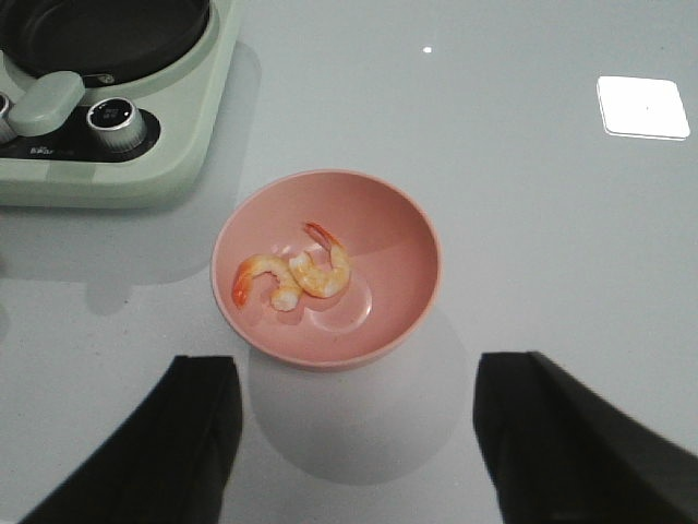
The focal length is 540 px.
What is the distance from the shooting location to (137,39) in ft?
1.402

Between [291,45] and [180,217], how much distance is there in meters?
0.215

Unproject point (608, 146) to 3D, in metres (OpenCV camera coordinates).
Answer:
(0.212, -0.083, 0.438)

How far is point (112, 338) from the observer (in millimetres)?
353

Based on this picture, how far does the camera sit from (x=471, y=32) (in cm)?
52.2

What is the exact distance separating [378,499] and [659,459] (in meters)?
0.249

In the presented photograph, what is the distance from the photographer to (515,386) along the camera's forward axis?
0.100 metres

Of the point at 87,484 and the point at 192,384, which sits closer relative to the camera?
the point at 87,484

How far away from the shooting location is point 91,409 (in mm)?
327

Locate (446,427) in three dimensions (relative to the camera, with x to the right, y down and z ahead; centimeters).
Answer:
(5.9, 10.5, 31.9)

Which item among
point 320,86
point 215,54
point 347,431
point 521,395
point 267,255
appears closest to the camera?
point 521,395

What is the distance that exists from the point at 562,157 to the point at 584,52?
0.138 meters

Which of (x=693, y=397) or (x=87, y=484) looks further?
(x=693, y=397)

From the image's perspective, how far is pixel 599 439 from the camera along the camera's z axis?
0.080 m

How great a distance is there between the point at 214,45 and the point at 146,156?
0.120 meters

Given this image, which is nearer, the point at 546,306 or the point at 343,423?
the point at 343,423

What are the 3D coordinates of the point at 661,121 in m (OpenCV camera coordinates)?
(0.263, -0.106, 0.452)

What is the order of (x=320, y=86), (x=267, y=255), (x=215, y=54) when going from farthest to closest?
1. (x=320, y=86)
2. (x=215, y=54)
3. (x=267, y=255)

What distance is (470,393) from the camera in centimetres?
33.0

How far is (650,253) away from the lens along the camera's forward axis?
0.381m

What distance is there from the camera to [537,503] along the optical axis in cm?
7.9

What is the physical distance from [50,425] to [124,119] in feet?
0.634

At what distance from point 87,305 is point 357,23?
14.19 inches
